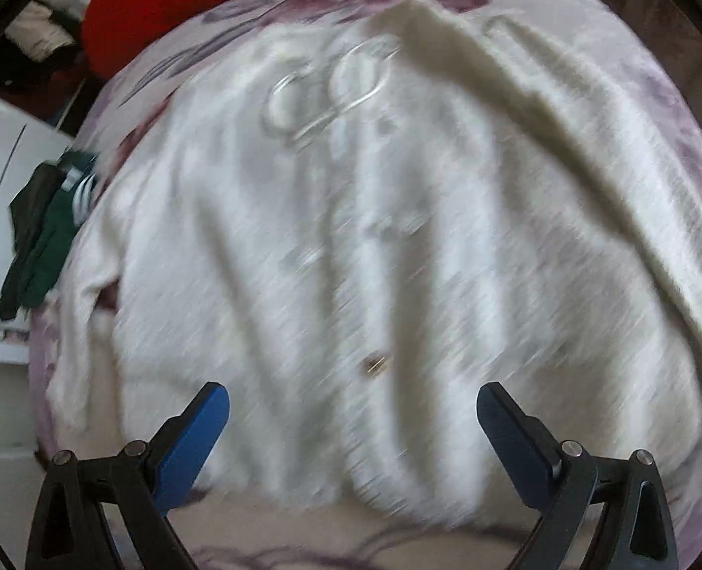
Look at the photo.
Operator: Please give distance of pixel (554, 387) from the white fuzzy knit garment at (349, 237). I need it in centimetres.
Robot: That's roughly 17.1 centimetres.
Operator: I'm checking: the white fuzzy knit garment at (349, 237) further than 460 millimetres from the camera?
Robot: Nope.
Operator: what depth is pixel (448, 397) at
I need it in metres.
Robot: Around 0.163 metres.
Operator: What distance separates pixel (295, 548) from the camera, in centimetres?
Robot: The depth is 16.8 centimetres.
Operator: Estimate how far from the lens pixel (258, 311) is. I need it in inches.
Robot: 8.2 inches, roughly.
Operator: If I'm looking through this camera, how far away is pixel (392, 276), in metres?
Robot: Approximately 0.191 metres.
